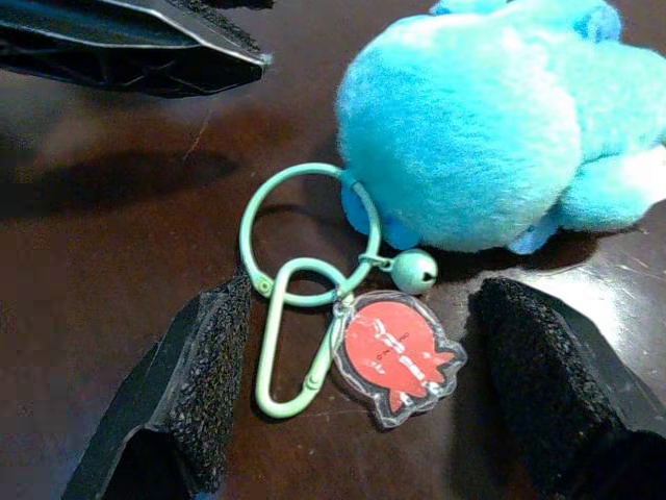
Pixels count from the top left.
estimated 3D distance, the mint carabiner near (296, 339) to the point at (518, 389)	5.4 centimetres
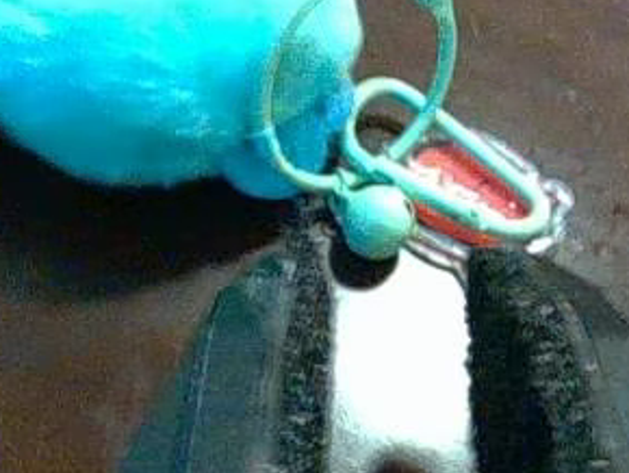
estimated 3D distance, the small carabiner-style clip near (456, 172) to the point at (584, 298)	6.1 centimetres
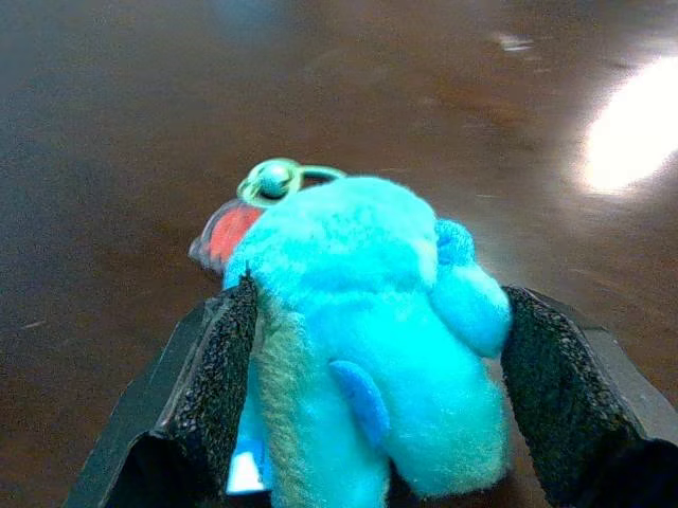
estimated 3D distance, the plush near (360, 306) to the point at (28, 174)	14.6 centimetres
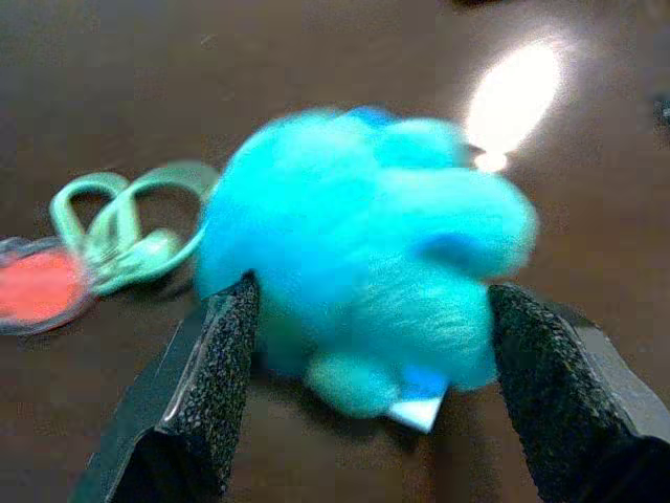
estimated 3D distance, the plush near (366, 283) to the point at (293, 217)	2.3 centimetres
